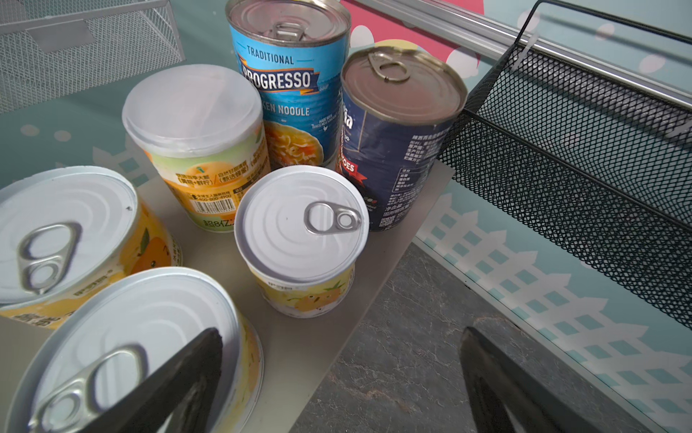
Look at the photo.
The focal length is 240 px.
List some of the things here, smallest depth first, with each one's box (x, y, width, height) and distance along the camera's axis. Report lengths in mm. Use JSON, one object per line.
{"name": "plastic lidded can", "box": [6, 267, 257, 166], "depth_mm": 101}
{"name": "blue soup can", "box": [338, 47, 129, 184], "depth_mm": 130}
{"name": "plastic lidded can", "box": [122, 64, 148, 168], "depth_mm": 133}
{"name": "plastic lidded can", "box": [235, 166, 133, 152], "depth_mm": 135}
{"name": "blue soup can", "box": [226, 0, 125, 169], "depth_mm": 149}

